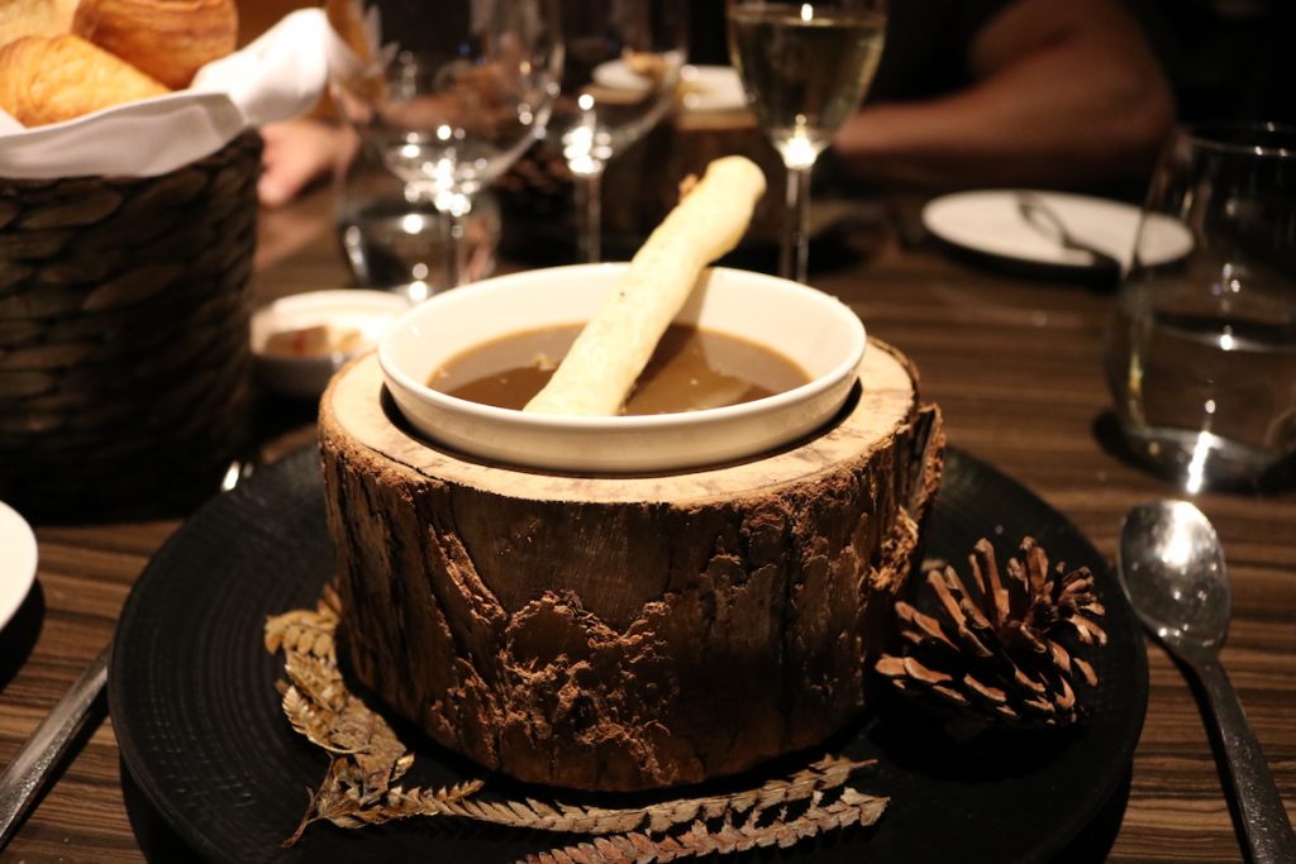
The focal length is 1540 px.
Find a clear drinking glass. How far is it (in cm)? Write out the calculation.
Position in the image: (405, 230)
Edges: (333, 197), (492, 270)
Size in the image = sqrt((492 - 333)^2 + (270 - 197)^2) = 175 px
True size: about 8.9 cm
Depth = focal length * true size / size in the image = 1540 * 8.9 / 175 = 78.3 cm
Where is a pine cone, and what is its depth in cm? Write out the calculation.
Position in the image: (1001, 641)
Edges: (878, 662), (1099, 629)
Size in the image = sqrt((1099 - 878)^2 + (662 - 629)^2) = 223 px
True size: about 5.9 cm
Depth = focal length * true size / size in the image = 1540 * 5.9 / 223 = 40.7 cm
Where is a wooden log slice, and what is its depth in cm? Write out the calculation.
Position in the image: (627, 591)
Edges: (346, 601), (906, 576)
Size in the image = sqrt((906 - 346)^2 + (601 - 576)^2) = 561 px
True size: about 14.4 cm
Depth = focal length * true size / size in the image = 1540 * 14.4 / 561 = 39.5 cm
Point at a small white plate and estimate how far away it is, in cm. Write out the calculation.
Position in the image: (1037, 247)
Edges: (923, 215), (1192, 240)
Size in the image = sqrt((1192 - 923)^2 + (240 - 215)^2) = 270 px
True size: about 14.8 cm
Depth = focal length * true size / size in the image = 1540 * 14.8 / 270 = 84.4 cm
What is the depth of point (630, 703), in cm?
39.4
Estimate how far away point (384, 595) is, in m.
0.412
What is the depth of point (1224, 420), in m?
0.567
